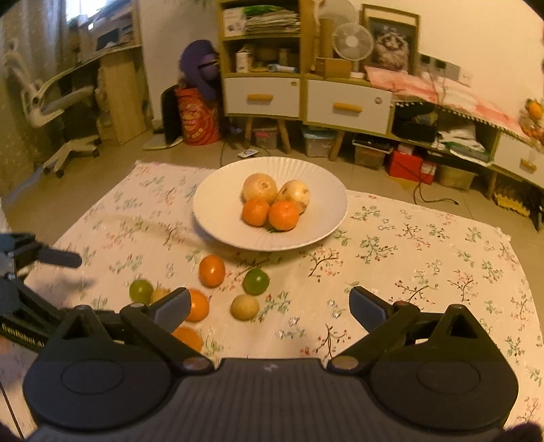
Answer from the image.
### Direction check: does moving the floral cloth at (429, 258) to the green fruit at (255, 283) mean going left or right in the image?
Left

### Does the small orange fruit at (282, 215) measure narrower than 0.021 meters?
No

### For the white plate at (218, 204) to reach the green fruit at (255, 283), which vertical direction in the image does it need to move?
Down

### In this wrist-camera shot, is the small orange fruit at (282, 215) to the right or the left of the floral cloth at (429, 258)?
Left

